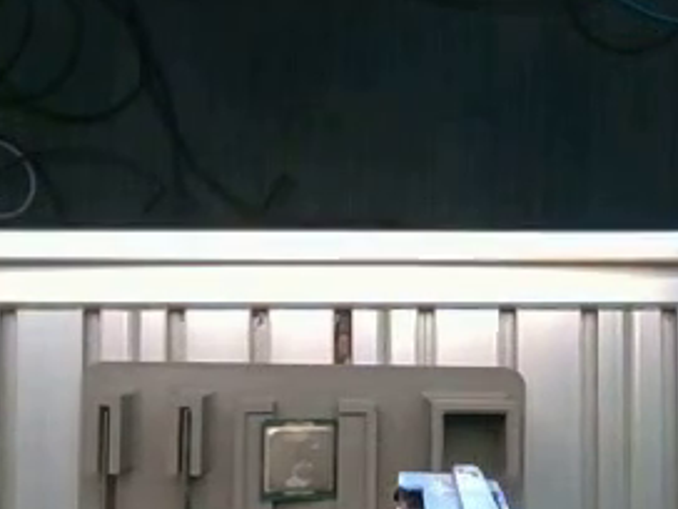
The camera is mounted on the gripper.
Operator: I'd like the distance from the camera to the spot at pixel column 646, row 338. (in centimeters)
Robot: Approximately 46.6 cm.
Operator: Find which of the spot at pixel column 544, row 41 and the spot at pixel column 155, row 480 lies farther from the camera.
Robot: The spot at pixel column 544, row 41 sits farther back.
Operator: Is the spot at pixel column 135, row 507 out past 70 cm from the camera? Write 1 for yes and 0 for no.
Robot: 0
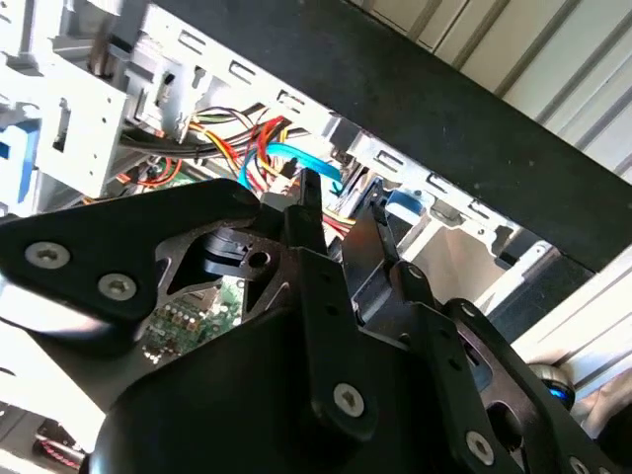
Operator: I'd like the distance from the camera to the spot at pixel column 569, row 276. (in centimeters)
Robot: Approximately 17.0 cm.
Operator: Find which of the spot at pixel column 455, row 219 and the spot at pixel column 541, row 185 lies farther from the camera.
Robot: The spot at pixel column 455, row 219 sits farther back.
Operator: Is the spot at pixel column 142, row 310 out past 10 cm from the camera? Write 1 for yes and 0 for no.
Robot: 0
